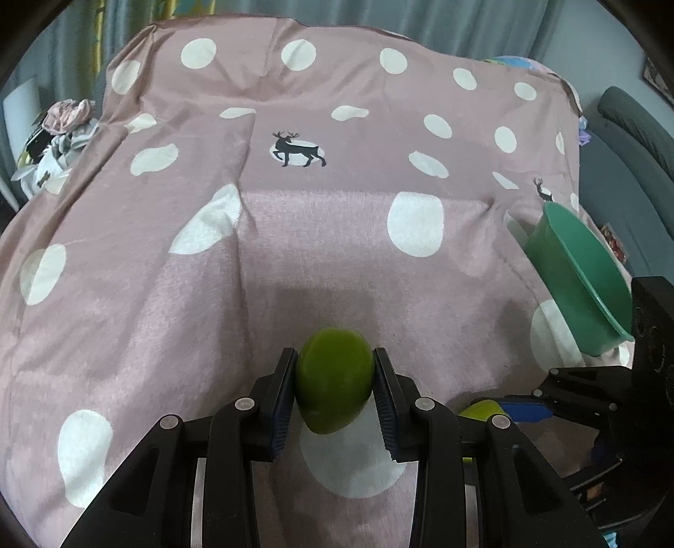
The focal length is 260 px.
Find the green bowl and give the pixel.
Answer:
[590,270]

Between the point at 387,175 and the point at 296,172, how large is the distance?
4.51 inches

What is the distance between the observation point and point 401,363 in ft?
0.54

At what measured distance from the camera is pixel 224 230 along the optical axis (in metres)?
0.16

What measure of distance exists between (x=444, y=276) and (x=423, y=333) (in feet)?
0.22

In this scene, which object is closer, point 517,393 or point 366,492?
point 366,492

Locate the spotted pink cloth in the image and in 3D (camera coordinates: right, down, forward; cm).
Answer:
(295, 236), at (-3.1, -4.0, 20.1)

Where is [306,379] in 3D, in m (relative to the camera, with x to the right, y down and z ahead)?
(-0.011, 0.035, 0.095)

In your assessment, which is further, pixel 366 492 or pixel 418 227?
pixel 418 227

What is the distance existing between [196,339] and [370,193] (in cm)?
17.9

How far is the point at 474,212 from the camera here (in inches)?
9.88

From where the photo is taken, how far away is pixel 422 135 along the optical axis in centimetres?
41.2

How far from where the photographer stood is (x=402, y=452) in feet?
0.21

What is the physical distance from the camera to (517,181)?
17.07 inches

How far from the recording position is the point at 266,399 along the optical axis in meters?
0.08

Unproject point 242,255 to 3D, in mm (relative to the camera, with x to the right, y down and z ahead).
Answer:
(-65, -23, 173)

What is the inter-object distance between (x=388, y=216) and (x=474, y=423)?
0.19 metres

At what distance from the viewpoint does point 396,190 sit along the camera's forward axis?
27.9cm

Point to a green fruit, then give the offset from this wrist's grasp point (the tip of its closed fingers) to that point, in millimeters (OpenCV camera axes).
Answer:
(332,379), offset (-1, -1, -37)

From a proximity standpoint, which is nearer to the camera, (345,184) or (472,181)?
(345,184)
